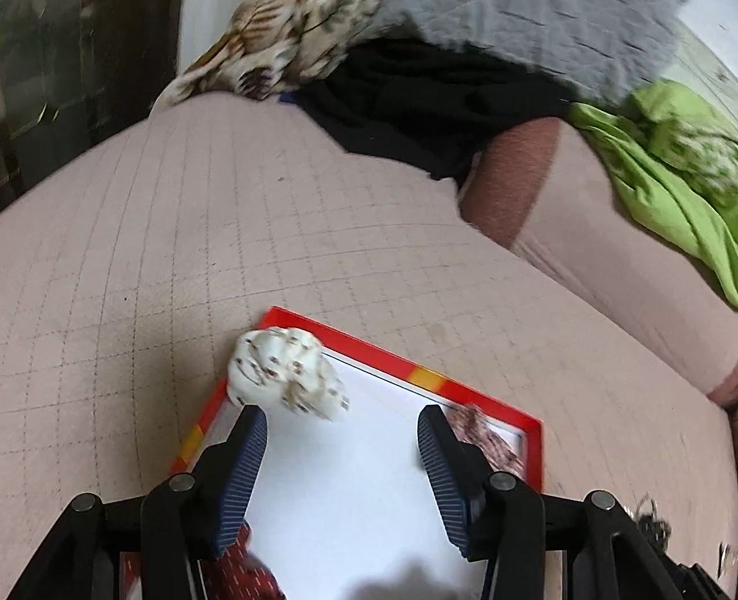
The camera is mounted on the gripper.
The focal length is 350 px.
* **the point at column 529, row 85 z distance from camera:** 472 millimeters
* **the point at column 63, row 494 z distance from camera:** 145 millimeters
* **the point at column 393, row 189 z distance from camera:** 485 millimeters
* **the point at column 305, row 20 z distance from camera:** 457 millimeters
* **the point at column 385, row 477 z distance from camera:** 234 millimeters
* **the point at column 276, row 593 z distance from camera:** 148 millimeters
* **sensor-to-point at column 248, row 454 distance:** 87 millimeters
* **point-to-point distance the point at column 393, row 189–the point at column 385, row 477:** 381 millimeters
